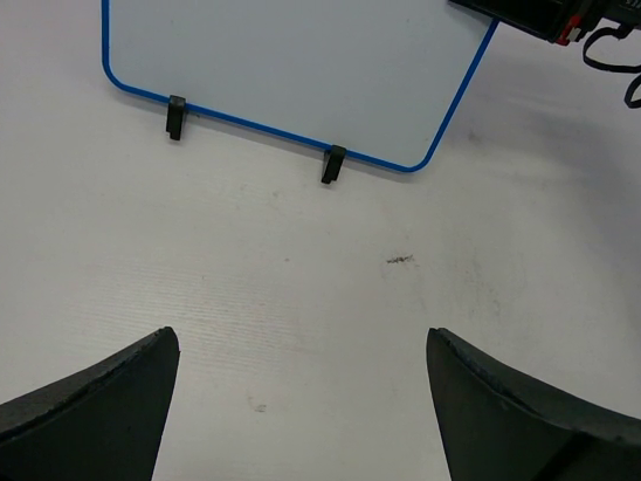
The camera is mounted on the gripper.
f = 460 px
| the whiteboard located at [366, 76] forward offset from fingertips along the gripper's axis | 31.6 centimeters. |
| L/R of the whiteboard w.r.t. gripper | Right. |
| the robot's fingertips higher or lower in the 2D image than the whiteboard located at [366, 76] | Lower. |
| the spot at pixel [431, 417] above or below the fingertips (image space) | Below. |
